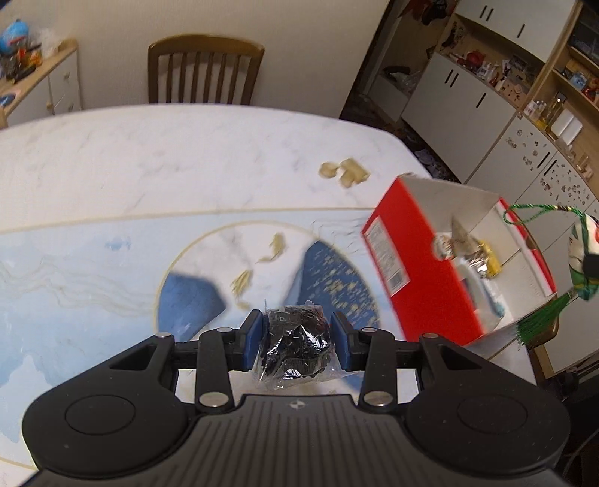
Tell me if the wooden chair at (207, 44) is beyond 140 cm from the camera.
no

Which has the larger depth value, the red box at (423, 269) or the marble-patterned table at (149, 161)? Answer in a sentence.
Between the red box at (423, 269) and the marble-patterned table at (149, 161), the more distant from the lens is the marble-patterned table.

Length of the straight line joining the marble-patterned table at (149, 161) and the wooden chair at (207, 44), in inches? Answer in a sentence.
Going straight from the marble-patterned table at (149, 161) to the wooden chair at (207, 44) covers 31.3 in.

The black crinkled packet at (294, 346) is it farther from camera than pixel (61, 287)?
no

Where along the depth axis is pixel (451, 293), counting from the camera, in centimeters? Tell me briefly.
The distance between the lens and pixel (451, 293) is 24.5 cm.

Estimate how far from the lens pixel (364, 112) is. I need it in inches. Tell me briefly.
The depth of pixel (364, 112) is 105.0 in.

